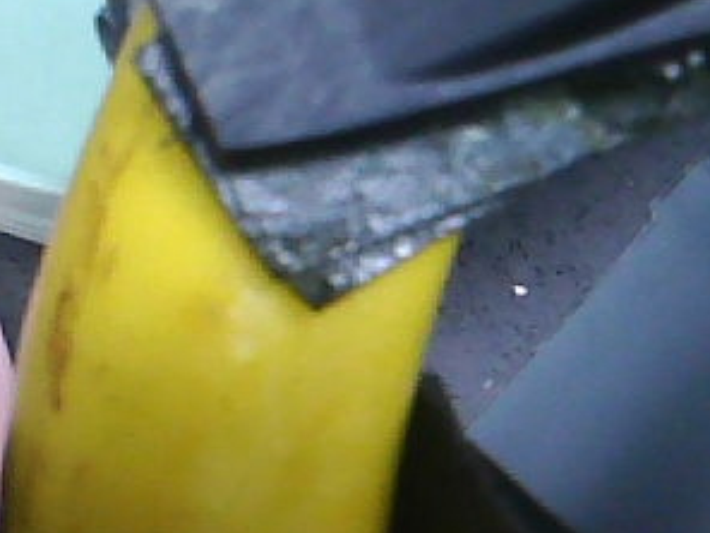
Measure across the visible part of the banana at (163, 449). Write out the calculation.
Actual size ≈ 3.6 cm
Edge pixels: (11, 438), (394, 467)
Apparent size = √((394 - 11)² + (467 - 438)²) = 384 px
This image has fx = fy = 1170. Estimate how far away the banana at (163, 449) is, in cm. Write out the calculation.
Distance from the camera = focal length × actual size / apparent size = 1170 × 3.6 / 384 = 11.0 cm
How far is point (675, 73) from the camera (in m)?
0.097
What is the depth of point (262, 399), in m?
0.101
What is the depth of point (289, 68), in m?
0.098
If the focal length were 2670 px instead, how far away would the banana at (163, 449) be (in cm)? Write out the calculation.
Distance from the camera = focal length × actual size / apparent size = 2670 × 3.6 / 384 = 25.0 cm
